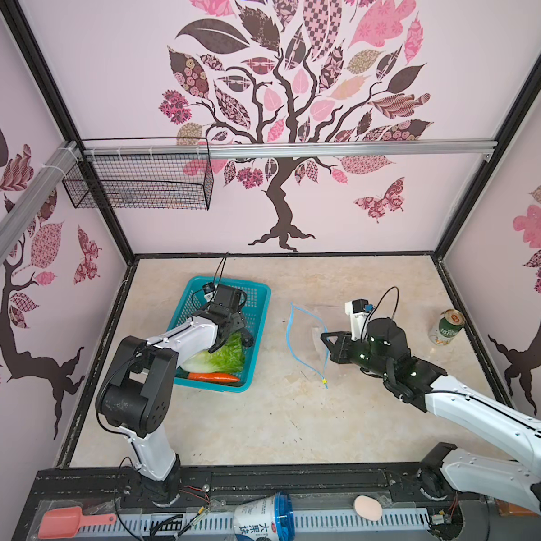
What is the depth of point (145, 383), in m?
0.489
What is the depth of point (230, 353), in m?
0.877
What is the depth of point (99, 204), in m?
1.047
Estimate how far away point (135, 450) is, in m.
0.565
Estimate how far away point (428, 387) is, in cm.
56.8
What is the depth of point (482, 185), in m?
1.016
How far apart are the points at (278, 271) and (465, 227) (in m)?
0.672
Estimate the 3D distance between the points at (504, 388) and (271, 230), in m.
0.889
